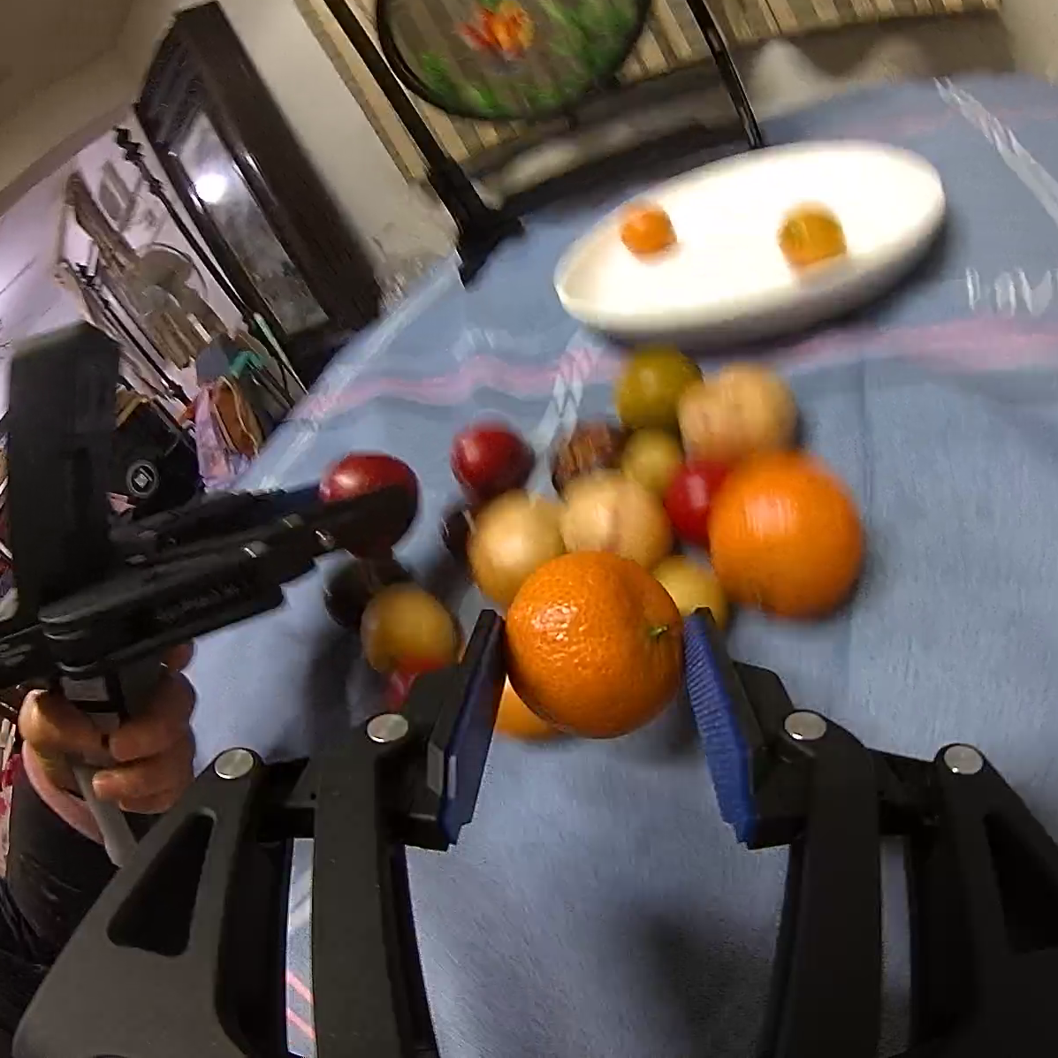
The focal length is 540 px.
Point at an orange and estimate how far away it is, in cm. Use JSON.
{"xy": [594, 628], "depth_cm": 10.6}
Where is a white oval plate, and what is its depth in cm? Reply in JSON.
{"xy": [726, 282], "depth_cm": 30.5}
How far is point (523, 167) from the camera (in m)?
1.190
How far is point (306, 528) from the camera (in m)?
0.156
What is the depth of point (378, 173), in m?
1.311
